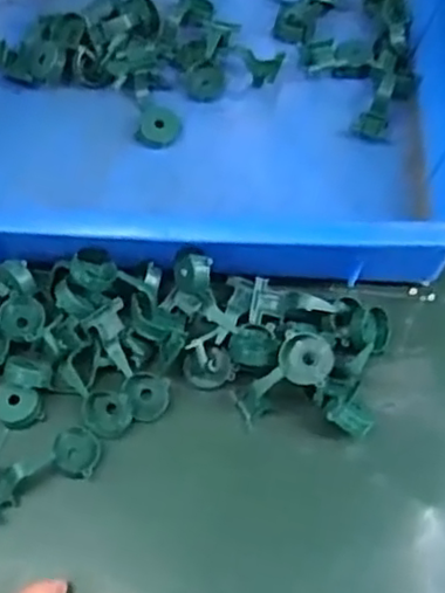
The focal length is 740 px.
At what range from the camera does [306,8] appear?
22.53 inches

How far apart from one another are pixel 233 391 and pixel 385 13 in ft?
1.054

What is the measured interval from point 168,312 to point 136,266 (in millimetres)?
39

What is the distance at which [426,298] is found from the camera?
0.489 meters

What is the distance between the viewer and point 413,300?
0.490 m

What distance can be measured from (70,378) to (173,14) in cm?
29.9

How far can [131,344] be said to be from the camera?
445 mm

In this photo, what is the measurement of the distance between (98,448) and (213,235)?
0.470 ft

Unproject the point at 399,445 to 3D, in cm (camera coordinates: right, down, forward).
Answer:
(10.2, 8.7, 44.5)

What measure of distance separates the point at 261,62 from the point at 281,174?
0.100m

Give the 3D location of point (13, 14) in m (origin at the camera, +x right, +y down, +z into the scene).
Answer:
(-0.169, -0.227, 0.589)

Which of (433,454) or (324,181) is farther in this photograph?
(324,181)

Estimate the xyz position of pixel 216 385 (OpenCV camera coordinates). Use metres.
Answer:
(-0.005, 0.054, 0.451)

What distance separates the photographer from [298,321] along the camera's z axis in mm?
460

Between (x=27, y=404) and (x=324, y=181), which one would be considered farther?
(x=324, y=181)

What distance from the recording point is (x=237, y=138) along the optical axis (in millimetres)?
530

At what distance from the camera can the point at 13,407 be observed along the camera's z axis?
0.428 meters

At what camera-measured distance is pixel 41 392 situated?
1.429 feet

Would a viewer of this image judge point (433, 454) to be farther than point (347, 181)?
No

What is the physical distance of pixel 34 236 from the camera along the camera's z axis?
0.452 m

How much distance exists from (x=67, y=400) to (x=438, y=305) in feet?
0.785
